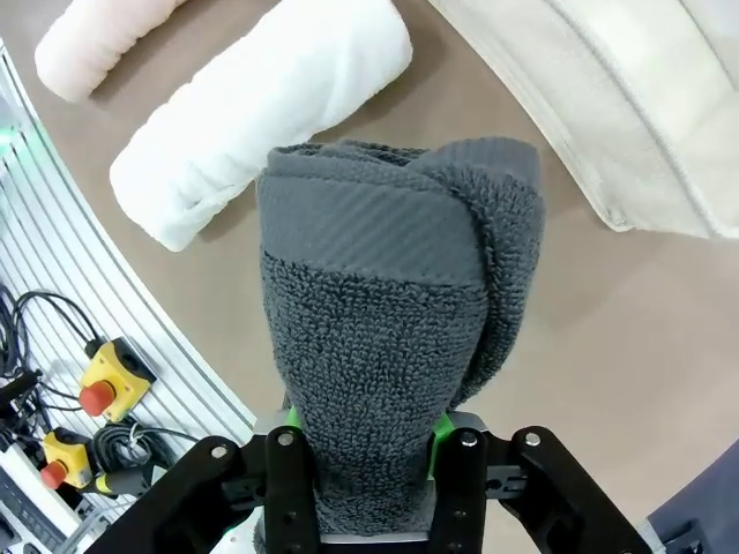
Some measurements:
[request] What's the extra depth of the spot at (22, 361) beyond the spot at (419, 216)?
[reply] 16.9 inches
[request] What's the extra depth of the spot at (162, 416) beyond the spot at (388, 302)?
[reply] 16.6 inches
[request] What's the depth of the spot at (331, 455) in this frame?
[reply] 4.2 inches
